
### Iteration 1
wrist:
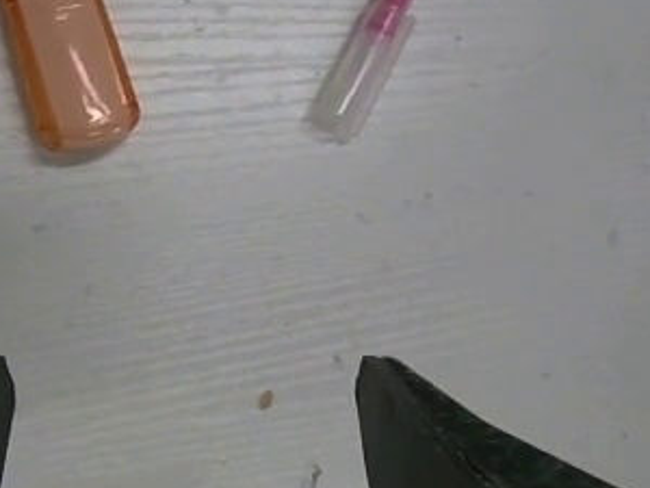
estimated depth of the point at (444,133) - 11 inches.

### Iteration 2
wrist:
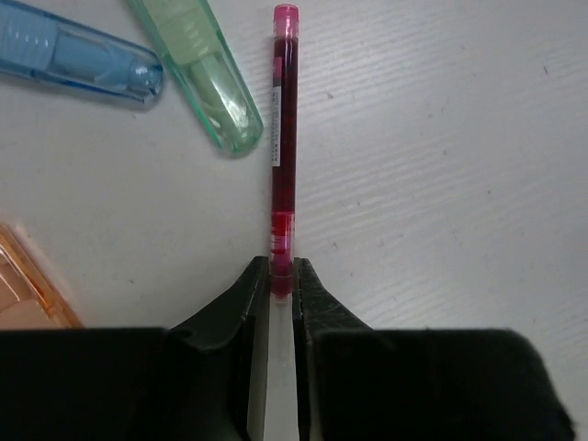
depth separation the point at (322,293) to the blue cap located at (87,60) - 1 inch.
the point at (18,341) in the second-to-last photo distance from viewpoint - 8 inches.
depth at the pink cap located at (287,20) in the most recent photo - 5 inches.
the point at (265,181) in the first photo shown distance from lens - 10 inches.
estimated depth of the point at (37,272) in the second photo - 5 inches.
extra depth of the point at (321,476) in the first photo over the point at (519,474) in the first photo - 6 inches.
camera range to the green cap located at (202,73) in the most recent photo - 5 inches.
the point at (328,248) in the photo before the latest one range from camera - 10 inches.
